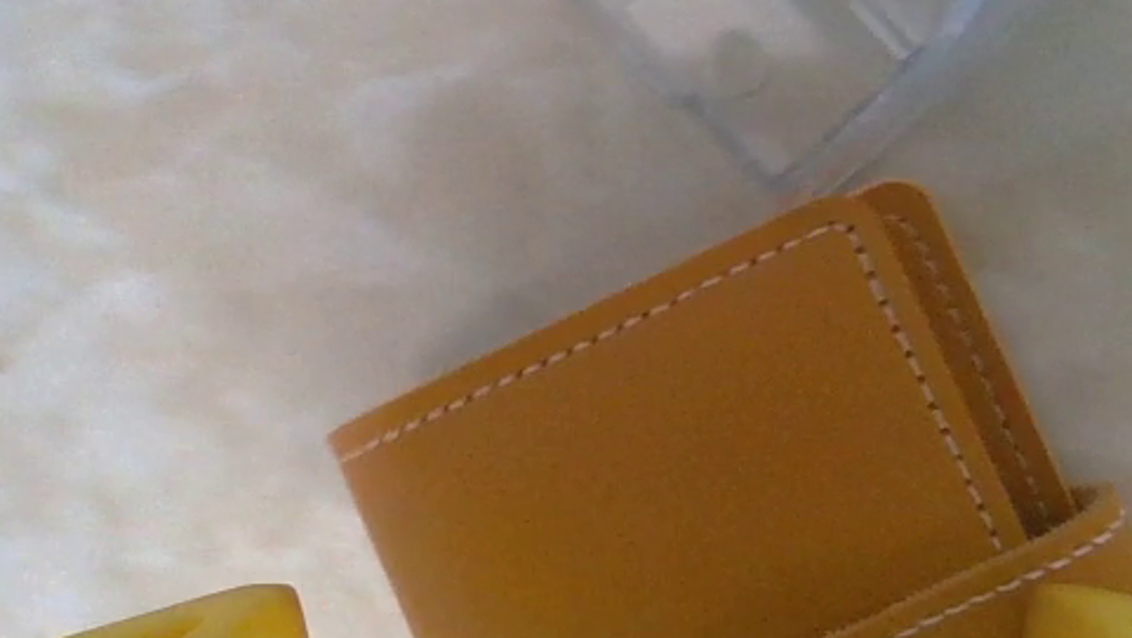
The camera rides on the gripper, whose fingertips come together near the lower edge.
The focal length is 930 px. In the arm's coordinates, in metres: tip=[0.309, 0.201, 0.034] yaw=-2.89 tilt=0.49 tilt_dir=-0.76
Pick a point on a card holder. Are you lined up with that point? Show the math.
Card holder: pixel (686, 509)
Going straight down, the gripper lands at: (667, 632)
Gap right in the picture ≈ 0.002 m
Gap up in the picture ≈ 0.013 m
Picture right, in the arm's axes = (cos(yaw), sin(yaw)) = (cos(-2.89), sin(-2.89)) = (-0.969, -0.249)
Picture up, in the arm's axes = (-sin(yaw), cos(yaw)) = (0.249, -0.969)
Move = gap right × picture right + gap up × picture up = 0.002 × (-0.969, -0.249) + 0.013 × (0.249, -0.969) = (0.001, -0.013) m
Target = tip + move = (0.309, 0.201) + (0.001, -0.013) = (0.310, 0.188) m
Distance to move = √(0.001² + (-0.013)²) = 0.013 m
Lined up (within 0.02 m)? 0.013 < 0.02, so yes
